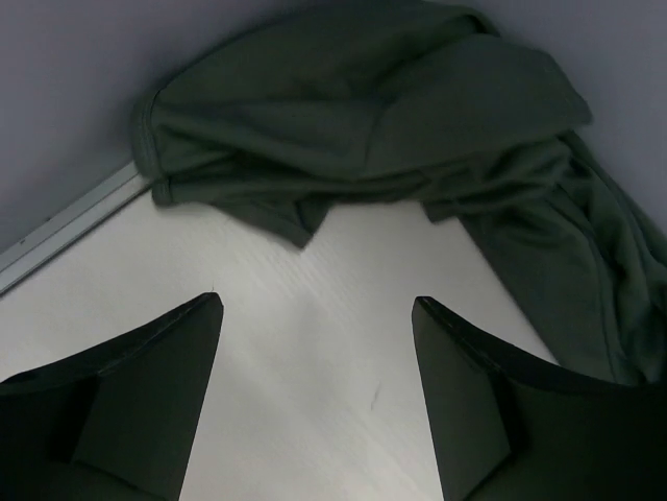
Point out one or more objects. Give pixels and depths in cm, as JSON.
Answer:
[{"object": "t-shirt", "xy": [396, 115], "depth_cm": 22.9}]

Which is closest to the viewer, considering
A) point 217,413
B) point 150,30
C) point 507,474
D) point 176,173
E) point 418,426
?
point 507,474

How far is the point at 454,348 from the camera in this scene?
9.7cm

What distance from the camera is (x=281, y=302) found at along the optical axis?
0.865ft

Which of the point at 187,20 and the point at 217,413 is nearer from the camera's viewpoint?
the point at 187,20

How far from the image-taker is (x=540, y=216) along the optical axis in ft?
0.951

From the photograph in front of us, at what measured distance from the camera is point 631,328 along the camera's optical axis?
296mm

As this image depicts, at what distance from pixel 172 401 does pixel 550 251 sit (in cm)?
28.1

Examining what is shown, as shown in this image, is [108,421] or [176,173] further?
[176,173]

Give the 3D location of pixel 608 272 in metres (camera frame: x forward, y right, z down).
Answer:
(0.296, 0.205, 0.011)

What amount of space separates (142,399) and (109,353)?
0.041ft

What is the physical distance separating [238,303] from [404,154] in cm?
13.6

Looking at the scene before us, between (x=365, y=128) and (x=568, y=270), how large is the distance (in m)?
0.188

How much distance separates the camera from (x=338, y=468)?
10.33 inches

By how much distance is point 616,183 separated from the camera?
11.28 inches

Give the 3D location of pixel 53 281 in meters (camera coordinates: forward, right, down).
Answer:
(0.236, -0.161, 0.014)

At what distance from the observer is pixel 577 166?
28.9 cm

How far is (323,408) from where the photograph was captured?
0.865 ft
